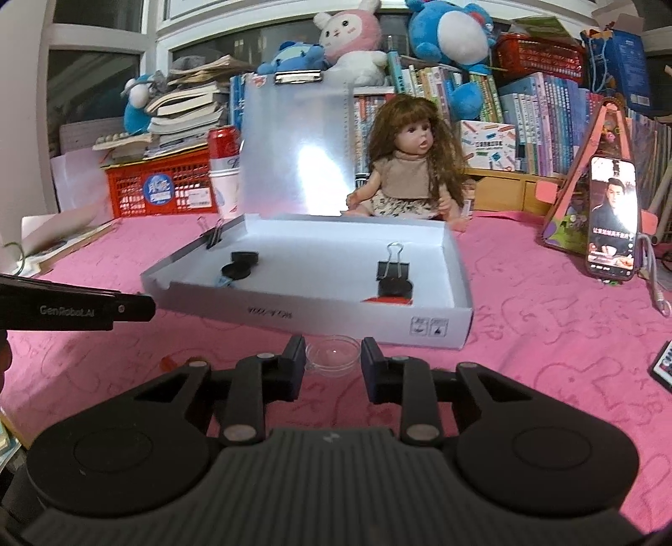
Depth-wise, which is further back, pixel <148, 258> or pixel <427, 75>?

Pixel <427, 75>

Can you estimate how far pixel <230, 426> is from pixel <130, 360>?

Approximately 21 centimeters

whats closer to the camera pixel <284, 89> or pixel <230, 426>

Pixel <230, 426>

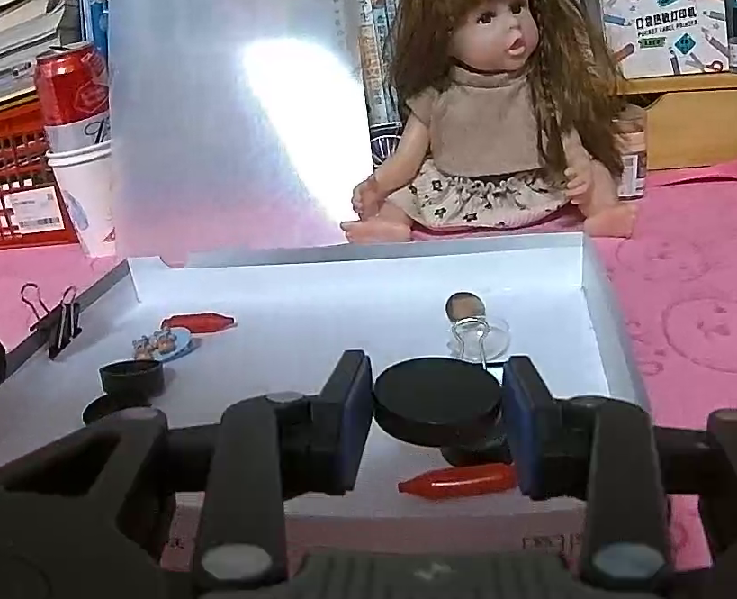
Depth-wise, which is further back, pixel <218, 241> or pixel <441, 326>?

Pixel <218, 241>

Can you estimate how far pixel <233, 483> is from pixel <441, 326>?

Approximately 29 centimeters

whats closer to the camera pixel <654, 248> or pixel <348, 196>

Pixel <654, 248>

